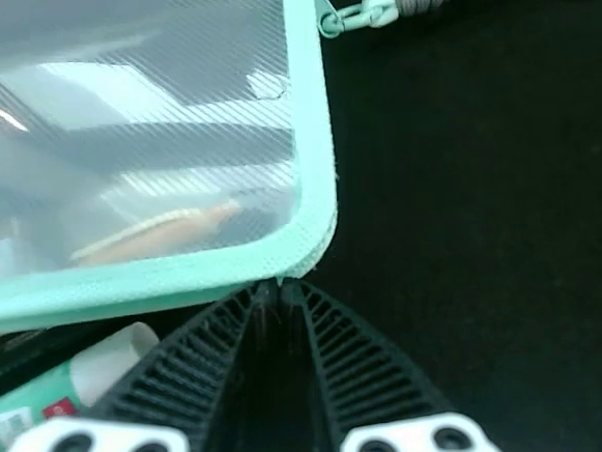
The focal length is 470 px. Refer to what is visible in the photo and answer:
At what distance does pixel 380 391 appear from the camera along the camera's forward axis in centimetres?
9.0

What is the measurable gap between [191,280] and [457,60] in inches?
5.05

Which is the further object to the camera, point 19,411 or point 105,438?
point 19,411

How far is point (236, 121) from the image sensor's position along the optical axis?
0.177 m

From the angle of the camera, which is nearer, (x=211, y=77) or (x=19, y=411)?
(x=19, y=411)

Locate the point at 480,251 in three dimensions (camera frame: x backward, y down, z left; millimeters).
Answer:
(-159, 9, -61)

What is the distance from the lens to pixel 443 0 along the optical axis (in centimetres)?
17.4

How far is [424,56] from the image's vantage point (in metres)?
0.180

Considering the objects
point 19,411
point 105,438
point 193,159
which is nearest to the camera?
point 105,438

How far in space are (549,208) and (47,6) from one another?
0.211m

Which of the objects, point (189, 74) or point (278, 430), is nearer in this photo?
point (278, 430)

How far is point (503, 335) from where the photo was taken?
0.151m

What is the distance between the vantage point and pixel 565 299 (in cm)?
15.1

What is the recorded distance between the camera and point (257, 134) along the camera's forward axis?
0.572 ft

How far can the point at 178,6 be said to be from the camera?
0.189m

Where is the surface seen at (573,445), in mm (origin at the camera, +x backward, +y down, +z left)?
(-140, 66, -82)

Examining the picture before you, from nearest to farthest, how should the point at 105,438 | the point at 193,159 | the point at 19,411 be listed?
the point at 105,438 → the point at 19,411 → the point at 193,159

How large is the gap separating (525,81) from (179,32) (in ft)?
0.440

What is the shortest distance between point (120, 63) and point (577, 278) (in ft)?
0.605

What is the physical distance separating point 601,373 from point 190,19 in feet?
0.633

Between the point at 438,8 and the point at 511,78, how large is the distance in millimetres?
40

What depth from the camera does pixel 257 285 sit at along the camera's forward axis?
130 mm

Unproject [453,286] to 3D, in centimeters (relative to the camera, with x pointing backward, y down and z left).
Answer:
(-15.7, 2.0, -5.1)
